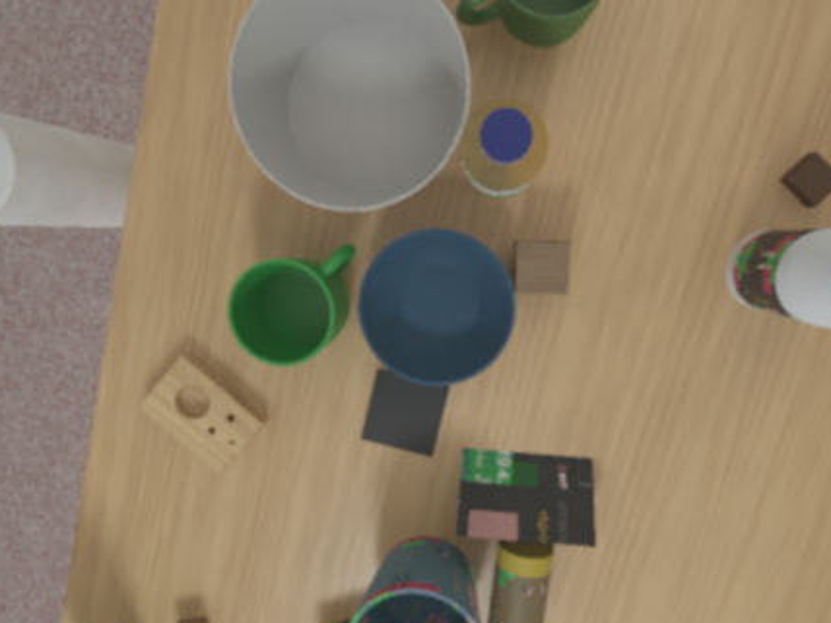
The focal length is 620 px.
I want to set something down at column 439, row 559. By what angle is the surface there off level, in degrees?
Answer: 84°
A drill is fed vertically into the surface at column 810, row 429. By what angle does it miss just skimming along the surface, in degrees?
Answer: 90°
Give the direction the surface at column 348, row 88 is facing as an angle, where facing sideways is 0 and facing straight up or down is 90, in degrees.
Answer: 90°
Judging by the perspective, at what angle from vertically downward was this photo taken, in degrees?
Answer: 9°
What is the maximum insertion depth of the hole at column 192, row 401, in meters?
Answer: 0.012 metres
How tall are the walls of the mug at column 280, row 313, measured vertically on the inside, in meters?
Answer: 0.057 metres
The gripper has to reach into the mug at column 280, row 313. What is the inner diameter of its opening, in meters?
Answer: 0.070 metres
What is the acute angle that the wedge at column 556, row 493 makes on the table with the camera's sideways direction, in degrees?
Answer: 3°
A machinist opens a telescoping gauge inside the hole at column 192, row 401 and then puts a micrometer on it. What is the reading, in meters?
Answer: 0.029 metres
